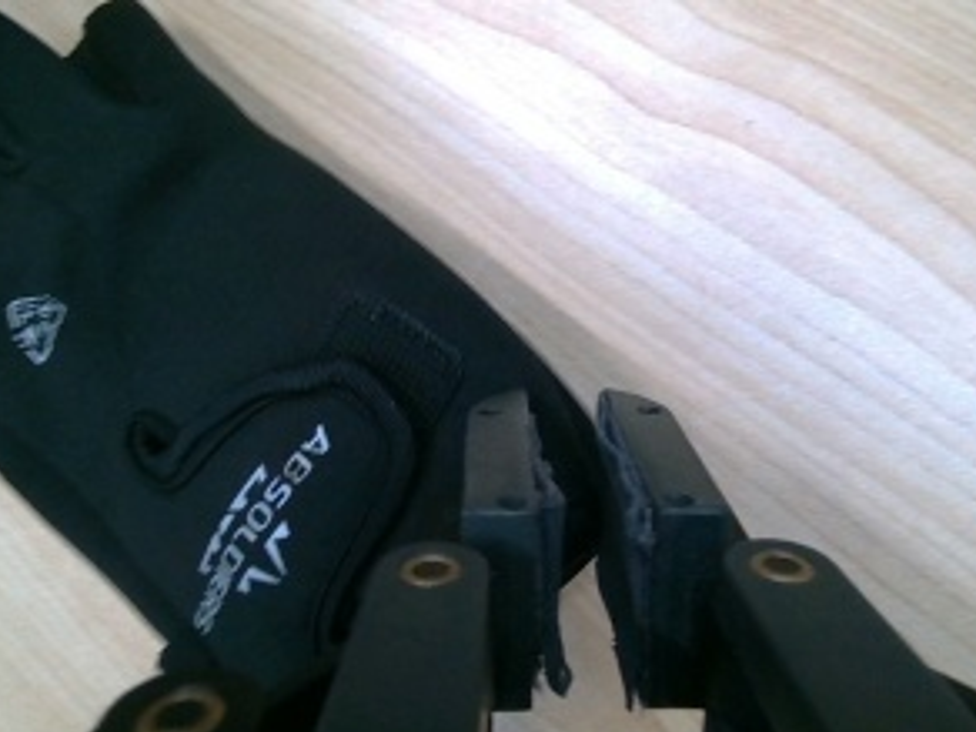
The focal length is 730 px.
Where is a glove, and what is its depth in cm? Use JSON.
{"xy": [212, 359], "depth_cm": 14.8}
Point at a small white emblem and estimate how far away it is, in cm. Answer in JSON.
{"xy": [35, 312], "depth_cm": 16.5}
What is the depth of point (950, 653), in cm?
14.1
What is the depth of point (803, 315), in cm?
15.7
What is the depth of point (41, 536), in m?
0.170
